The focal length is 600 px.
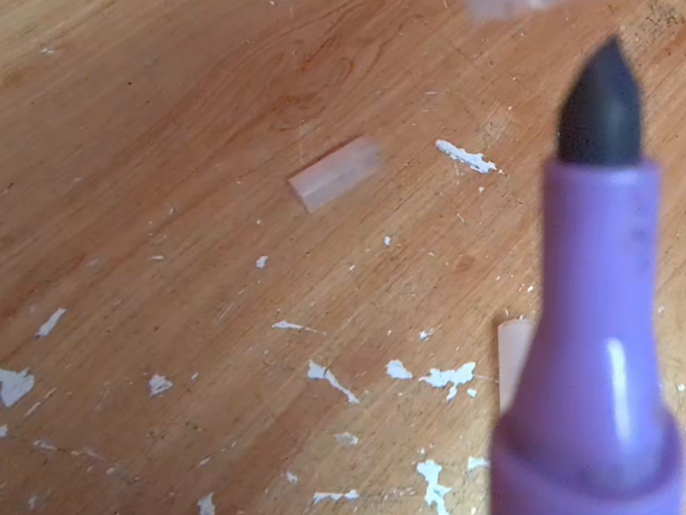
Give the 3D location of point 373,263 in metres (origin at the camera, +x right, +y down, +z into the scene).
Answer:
(0.014, 0.002, 0.255)

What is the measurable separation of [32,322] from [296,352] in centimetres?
8.8

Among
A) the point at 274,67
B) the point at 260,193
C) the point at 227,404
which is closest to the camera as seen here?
the point at 227,404

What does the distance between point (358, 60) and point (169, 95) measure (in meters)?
0.078

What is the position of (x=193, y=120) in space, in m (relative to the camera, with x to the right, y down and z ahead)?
(-0.057, -0.055, 0.286)

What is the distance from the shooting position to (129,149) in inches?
11.16

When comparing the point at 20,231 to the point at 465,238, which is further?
the point at 20,231

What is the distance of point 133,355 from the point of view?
255 millimetres

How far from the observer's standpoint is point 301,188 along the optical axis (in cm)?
25.9

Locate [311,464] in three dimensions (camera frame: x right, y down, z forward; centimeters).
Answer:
(-0.7, 6.6, 23.4)

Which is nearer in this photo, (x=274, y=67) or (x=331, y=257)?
(x=331, y=257)

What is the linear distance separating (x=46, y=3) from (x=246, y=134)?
104 millimetres

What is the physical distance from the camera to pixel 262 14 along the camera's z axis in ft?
0.991

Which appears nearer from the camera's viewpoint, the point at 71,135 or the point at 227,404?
the point at 227,404

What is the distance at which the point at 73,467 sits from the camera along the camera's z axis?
245 millimetres

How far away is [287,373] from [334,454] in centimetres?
3.2

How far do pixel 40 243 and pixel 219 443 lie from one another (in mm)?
98

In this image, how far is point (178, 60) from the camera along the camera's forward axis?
0.972 feet

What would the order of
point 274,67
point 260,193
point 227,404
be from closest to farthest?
point 227,404, point 260,193, point 274,67

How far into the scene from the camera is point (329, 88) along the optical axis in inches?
11.22

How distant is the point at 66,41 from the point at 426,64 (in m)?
0.149

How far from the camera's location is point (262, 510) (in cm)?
23.1

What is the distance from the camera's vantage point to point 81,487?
0.794 feet
